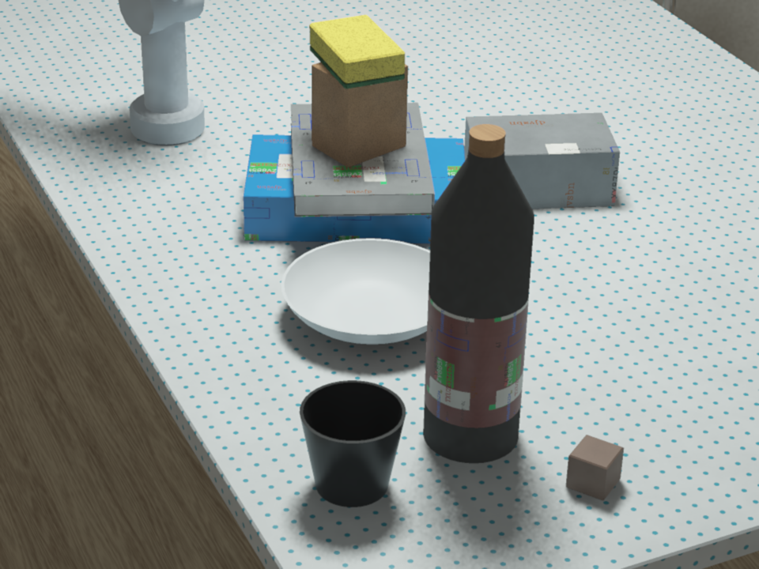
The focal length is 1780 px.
From this vantage point, how far off is the cup @ 352,420? No need to be exact. Say it as you would aloud.
one hundred fifty-eight centimetres

The box @ 559,157: more than 400 centimetres from the lens or not?
no

please estimate depth for the cube @ 594,467
No need to be exact. Say it as you would aloud.
one hundred fifty-four centimetres

Depth of the spot at 423,236 from the viewer? No need to be exact. Say it as you would aloud.
one hundred ninety-two centimetres

Find the difference in distance from the camera, the spot at 579,122 versus the spot at 581,481. No need to be exact. Say it as you would aloud.
forty-six centimetres

I'd like the distance from the camera to the spot at 545,119. No need to be exact. Say it as you would aloud.
two hundred three centimetres

What is the depth value of the spot at 526,525? No need to be exact. Say it as you would aloud.
one hundred fifty-three centimetres

Estimate the distance from the camera to the spot at 107,560. No need to be exact. Say it as you would aloud.
two hundred ninety centimetres

